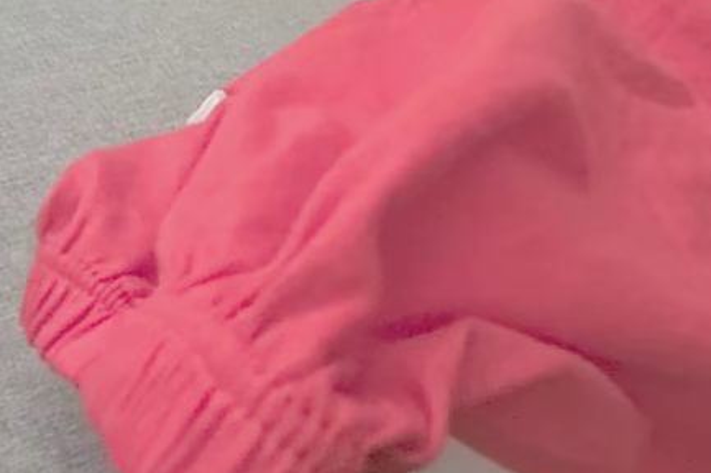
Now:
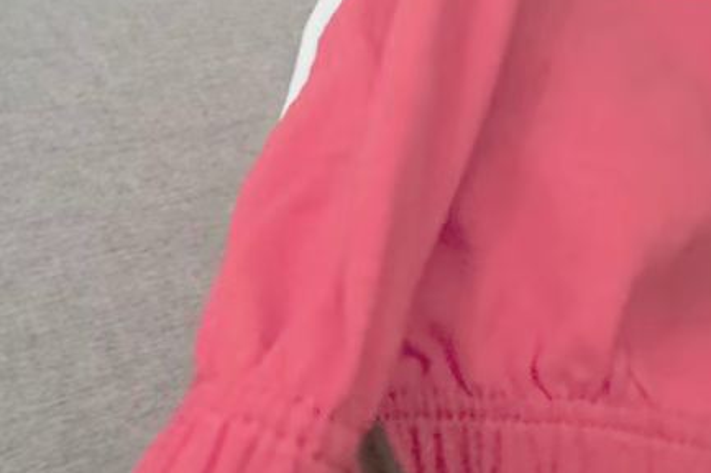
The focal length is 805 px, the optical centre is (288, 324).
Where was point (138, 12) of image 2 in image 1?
out of view
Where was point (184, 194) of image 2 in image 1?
out of view
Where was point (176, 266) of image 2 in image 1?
out of view
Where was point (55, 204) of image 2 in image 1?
out of view
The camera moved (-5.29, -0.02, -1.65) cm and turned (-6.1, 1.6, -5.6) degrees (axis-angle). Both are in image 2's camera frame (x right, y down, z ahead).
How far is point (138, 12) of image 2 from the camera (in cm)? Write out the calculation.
In image 1: out of view, so can't triangulate
Depth by eye ≈ 24.3 cm
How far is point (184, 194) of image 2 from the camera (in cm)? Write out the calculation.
In image 1: out of view, so can't triangulate
Depth by eye ≈ 19.7 cm
